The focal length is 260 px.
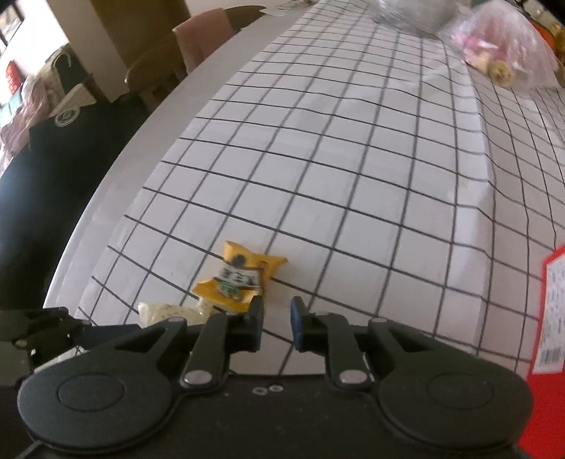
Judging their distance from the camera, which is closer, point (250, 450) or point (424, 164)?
point (250, 450)

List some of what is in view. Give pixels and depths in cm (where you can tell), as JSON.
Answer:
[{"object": "white label", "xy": [551, 317]}, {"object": "yellow packet", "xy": [239, 277], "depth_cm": 16.6}, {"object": "cream bag", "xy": [166, 312]}]

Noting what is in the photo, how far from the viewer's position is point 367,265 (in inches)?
7.32

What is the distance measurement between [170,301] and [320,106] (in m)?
0.254

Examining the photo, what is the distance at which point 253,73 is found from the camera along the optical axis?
0.329 m

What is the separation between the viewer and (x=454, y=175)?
0.203 metres

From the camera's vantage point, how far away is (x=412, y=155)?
220 millimetres

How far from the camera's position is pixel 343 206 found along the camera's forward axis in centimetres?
21.0

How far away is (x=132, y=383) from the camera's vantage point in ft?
0.159

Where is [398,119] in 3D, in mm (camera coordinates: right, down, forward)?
(131, -133, 244)

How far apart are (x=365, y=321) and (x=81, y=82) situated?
1927 mm

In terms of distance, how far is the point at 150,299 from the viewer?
0.670ft

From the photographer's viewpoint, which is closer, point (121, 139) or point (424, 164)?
point (424, 164)

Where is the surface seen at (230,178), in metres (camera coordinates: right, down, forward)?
(-0.045, -0.060, 0.244)

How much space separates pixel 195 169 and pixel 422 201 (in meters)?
0.221

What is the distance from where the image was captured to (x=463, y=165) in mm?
205

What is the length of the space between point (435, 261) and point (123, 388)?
0.205m

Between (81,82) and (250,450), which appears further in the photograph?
(81,82)
